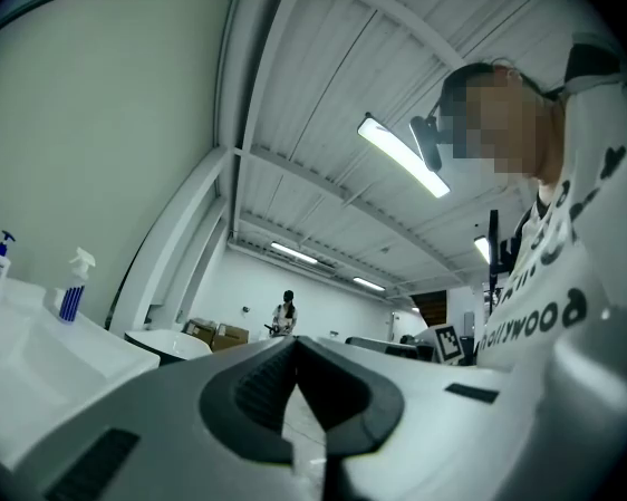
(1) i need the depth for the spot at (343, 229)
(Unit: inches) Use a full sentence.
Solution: Relative to the camera, the spot at (343, 229) sits at a depth of 124.5in.
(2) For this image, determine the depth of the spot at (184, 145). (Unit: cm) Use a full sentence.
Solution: The estimated depth of the spot at (184, 145) from the camera is 102.0cm.
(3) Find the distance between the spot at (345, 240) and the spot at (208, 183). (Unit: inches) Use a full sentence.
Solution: The estimated distance from the spot at (208, 183) to the spot at (345, 240) is 106.5in.
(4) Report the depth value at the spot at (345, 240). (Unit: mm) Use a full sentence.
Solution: The distance between the lens and the spot at (345, 240) is 3503mm.
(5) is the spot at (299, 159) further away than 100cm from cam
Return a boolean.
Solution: True
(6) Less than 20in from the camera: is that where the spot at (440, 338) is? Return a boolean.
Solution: True
